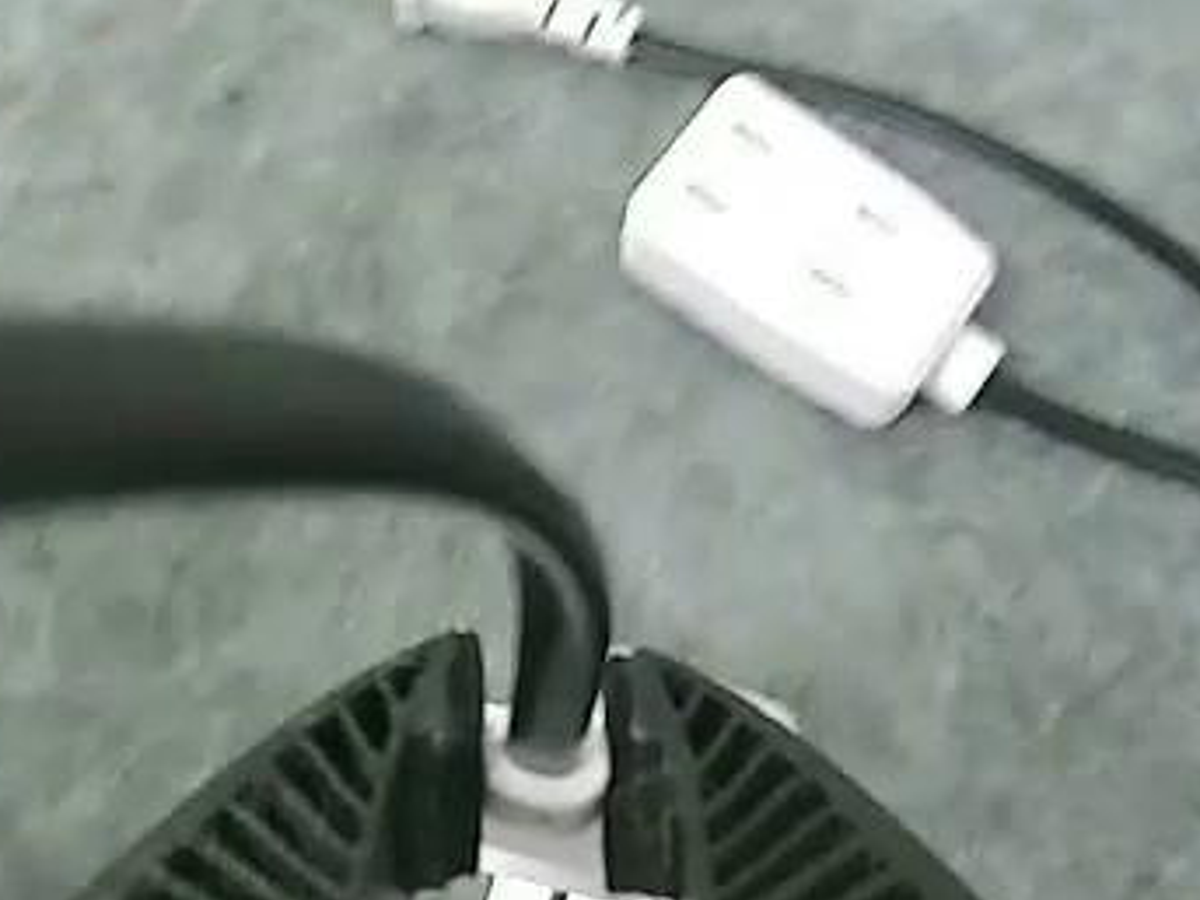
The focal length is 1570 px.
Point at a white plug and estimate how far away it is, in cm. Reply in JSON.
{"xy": [771, 225], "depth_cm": 22.4}
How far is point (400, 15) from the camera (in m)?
0.259
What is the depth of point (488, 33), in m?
0.257
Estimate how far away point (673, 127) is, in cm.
25.5
